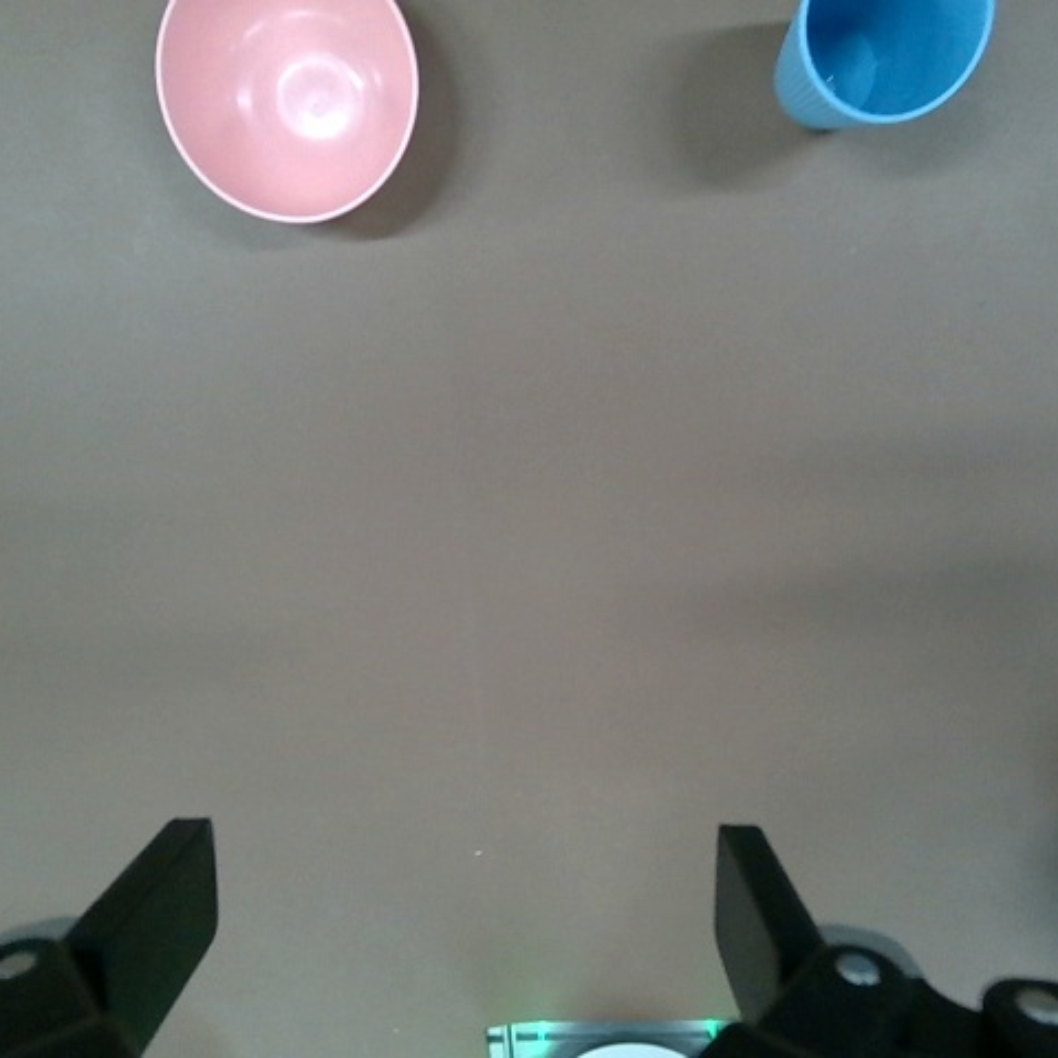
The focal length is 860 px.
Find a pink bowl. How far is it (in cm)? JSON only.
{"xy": [287, 98], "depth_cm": 47.4}
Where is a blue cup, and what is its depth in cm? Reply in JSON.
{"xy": [860, 60], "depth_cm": 46.3}
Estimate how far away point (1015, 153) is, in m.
0.474
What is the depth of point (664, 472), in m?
0.535
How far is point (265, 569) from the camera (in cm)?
56.5
